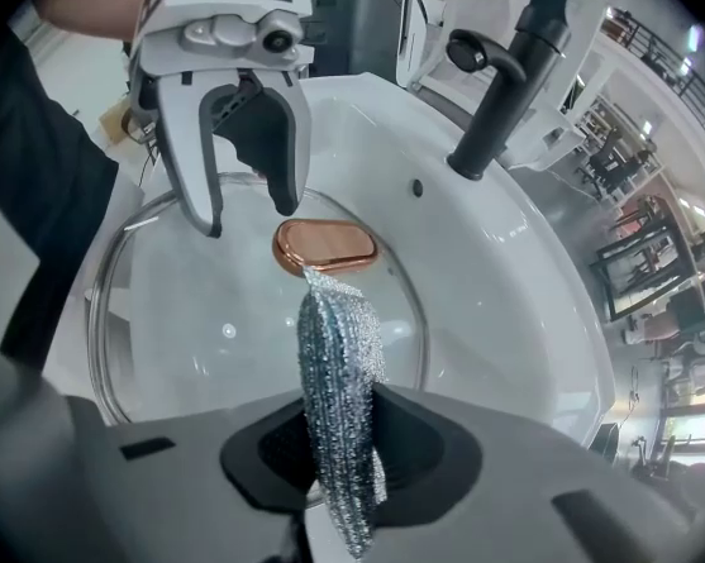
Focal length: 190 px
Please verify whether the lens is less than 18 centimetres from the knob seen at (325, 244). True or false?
true
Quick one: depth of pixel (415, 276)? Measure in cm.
roughly 25.9 centimetres
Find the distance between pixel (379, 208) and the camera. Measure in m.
roughly 0.270 metres
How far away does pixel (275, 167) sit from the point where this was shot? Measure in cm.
roughly 14.2 centimetres
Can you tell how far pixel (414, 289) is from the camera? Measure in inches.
roughly 10.4 inches
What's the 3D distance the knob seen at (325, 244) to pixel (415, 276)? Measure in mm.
roughly 178 millimetres
